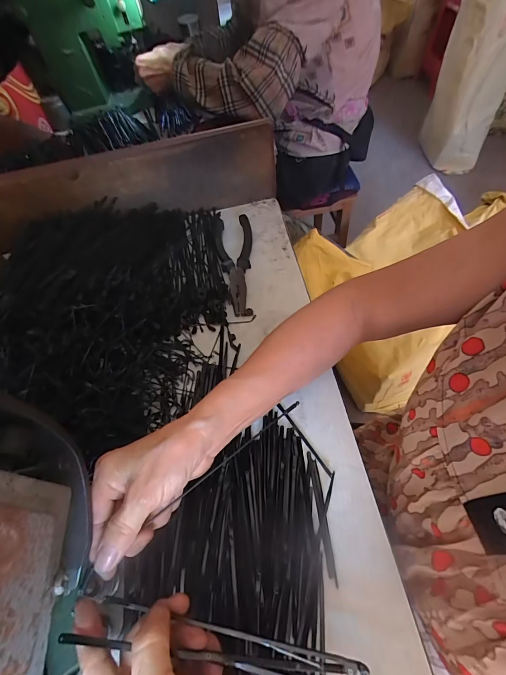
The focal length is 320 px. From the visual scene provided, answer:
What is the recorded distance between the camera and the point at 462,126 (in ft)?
4.89

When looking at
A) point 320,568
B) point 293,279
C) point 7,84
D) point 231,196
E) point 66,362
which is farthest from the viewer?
point 7,84

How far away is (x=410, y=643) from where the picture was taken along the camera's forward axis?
238mm

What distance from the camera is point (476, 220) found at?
36.44 inches

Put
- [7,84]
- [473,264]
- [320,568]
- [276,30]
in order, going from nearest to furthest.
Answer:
[473,264], [320,568], [276,30], [7,84]

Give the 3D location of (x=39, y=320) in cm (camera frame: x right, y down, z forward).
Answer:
(-24.5, -1.9, 37.0)

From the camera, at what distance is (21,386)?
13.26 inches

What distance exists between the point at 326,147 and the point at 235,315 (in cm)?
67.2

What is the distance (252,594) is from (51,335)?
322mm

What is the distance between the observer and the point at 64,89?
30.18 inches

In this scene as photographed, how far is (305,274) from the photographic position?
0.72 meters

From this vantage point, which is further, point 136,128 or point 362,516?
point 136,128

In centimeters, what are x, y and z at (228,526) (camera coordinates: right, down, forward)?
(-2.2, 16.8, 28.7)

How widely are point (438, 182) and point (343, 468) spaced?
0.87 meters

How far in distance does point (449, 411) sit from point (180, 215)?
48.4 centimetres

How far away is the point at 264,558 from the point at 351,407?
83.7 cm

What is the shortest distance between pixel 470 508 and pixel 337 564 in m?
0.12

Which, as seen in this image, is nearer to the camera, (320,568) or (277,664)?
(277,664)

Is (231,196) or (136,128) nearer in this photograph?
(231,196)

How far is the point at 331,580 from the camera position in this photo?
0.26 m

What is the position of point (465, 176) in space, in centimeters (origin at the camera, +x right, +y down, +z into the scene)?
(112.2, -84.7, 170.2)

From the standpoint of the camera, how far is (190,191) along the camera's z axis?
0.52 meters

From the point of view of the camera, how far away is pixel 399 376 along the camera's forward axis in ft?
2.84
